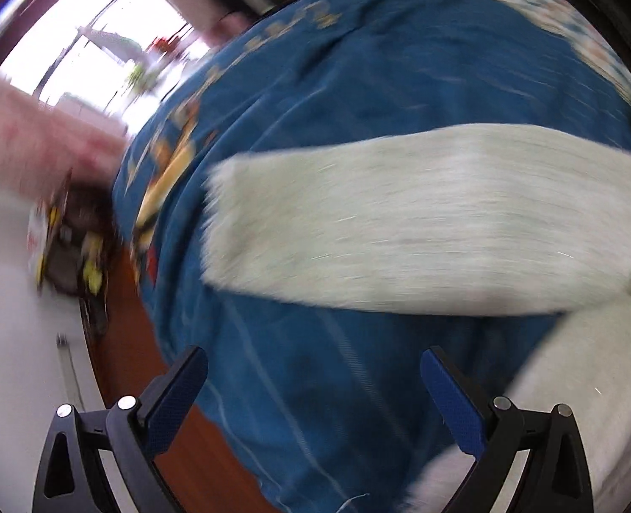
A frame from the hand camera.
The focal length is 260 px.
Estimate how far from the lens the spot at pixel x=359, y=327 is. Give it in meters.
0.176
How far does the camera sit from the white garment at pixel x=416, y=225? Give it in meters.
0.168
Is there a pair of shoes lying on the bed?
No, I can't see any shoes on the bed.
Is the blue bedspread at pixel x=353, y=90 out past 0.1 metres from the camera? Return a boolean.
True
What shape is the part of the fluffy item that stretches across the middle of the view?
It is a long, broad strip with a fairly straight end, like a sleeve.
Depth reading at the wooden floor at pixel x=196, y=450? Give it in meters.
0.793
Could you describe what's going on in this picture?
A dark two-fingered gripper with blue pads is held over a bed with a blue patterned cover, where a fluffy cream item is spread out. To the left are a reddish-brown floor, a pale wall and a dark bag-like object with yellow parts. A bright window with a pinkish curtain is in the upper left corner.
